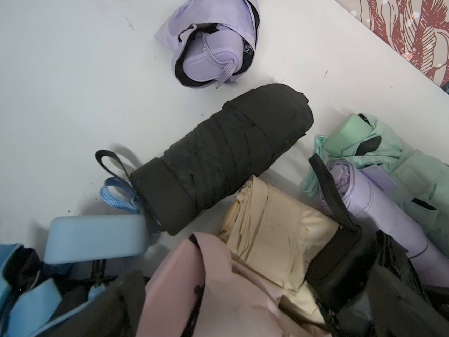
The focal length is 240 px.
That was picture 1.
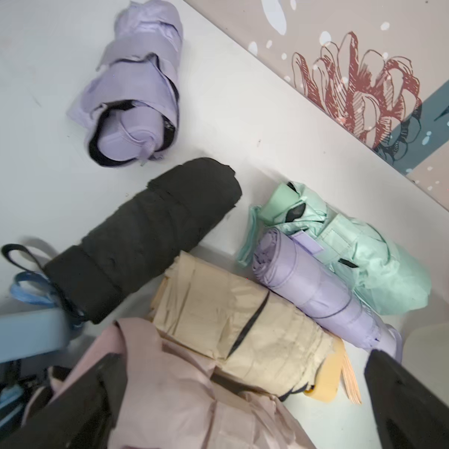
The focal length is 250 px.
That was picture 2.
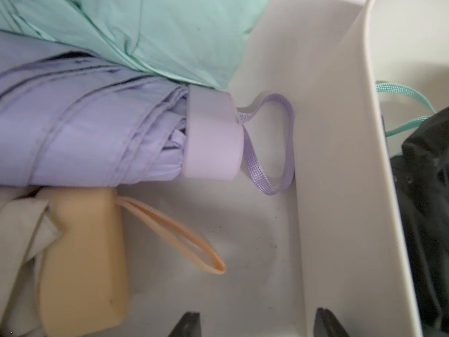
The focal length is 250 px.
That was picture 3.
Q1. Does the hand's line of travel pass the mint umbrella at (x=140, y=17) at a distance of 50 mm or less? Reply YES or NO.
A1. NO

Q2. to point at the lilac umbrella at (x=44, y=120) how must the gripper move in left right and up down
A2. left by 62 mm / up by 71 mm

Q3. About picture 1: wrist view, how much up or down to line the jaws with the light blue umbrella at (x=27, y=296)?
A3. down by 22 mm

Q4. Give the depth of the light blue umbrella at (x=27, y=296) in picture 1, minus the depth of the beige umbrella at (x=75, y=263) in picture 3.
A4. 27 mm

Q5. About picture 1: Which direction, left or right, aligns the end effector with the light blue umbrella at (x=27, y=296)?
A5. left

